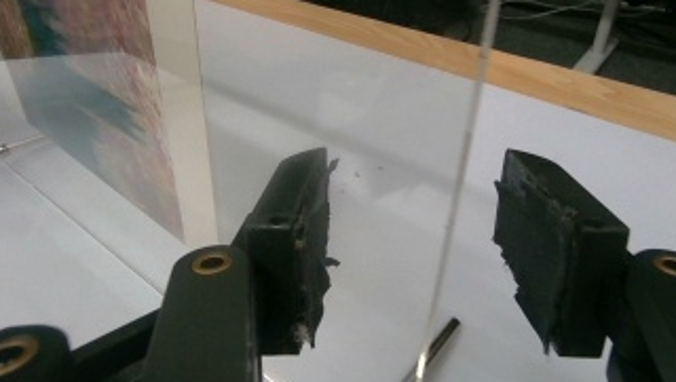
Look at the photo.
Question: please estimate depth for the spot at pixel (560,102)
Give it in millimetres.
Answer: The spot at pixel (560,102) sits about 362 millimetres away.

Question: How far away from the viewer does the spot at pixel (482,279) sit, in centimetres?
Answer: About 22.9 centimetres.

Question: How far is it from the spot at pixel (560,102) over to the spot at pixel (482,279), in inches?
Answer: It's about 8.2 inches.

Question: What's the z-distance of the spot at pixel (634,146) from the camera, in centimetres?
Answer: Looks like 28.9 centimetres.

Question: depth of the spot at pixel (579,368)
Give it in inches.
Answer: Its depth is about 7.6 inches.

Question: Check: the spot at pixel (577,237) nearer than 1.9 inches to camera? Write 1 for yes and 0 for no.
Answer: 0

